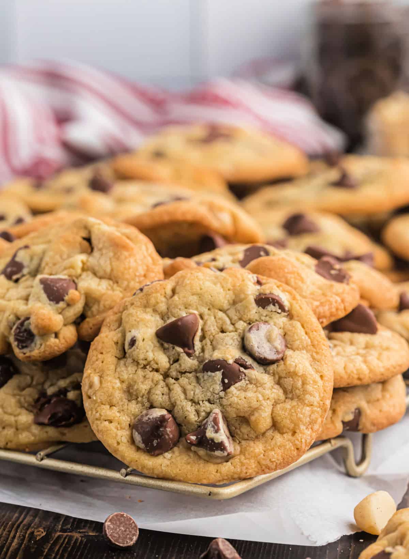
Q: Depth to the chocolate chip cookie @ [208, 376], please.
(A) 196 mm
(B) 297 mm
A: B
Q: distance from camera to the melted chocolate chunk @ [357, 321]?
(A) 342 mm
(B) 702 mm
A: A
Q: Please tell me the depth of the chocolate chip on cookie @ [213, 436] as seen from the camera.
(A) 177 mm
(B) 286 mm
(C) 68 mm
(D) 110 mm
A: B
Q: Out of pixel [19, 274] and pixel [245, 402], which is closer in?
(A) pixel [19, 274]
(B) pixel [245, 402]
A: B
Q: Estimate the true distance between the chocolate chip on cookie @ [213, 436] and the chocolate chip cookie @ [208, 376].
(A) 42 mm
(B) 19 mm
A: B
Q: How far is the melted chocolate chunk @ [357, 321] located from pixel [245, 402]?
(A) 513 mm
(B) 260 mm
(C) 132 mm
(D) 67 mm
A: D
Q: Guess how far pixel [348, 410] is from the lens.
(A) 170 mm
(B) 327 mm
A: B
